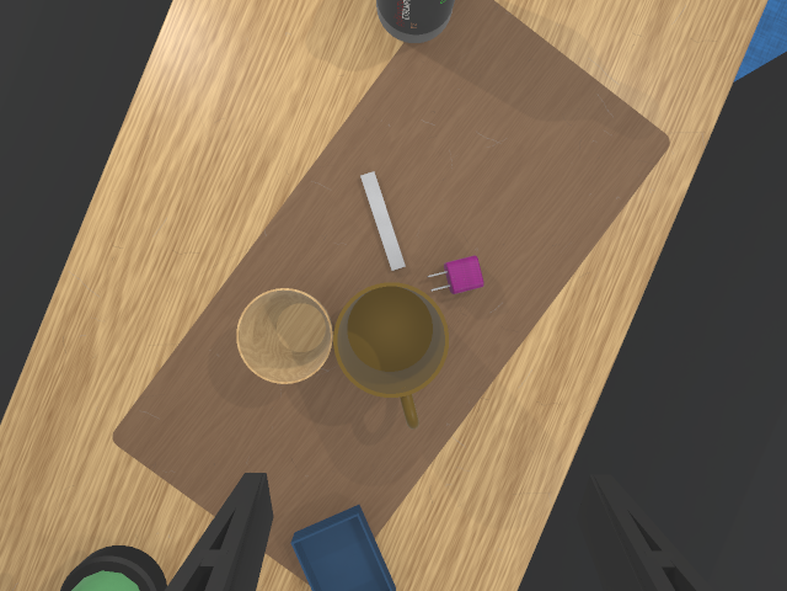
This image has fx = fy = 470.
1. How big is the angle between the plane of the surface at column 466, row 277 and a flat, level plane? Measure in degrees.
0 degrees.
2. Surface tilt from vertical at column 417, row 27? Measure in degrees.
0 degrees.
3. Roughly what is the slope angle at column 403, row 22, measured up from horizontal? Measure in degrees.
90 degrees.
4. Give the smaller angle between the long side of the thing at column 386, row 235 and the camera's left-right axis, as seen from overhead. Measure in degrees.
72 degrees.
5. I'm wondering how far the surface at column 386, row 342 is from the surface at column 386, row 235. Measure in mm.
98 mm.
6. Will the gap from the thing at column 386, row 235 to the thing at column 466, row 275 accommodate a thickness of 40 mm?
No.
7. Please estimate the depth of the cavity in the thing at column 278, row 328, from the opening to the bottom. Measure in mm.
71 mm.
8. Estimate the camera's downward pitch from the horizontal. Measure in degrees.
88 degrees.
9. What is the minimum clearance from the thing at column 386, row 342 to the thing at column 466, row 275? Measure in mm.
9 mm.
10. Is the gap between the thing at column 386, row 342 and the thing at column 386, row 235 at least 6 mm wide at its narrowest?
Yes.
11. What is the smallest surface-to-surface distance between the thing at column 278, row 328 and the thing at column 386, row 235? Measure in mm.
71 mm.
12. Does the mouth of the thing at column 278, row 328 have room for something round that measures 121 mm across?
No.
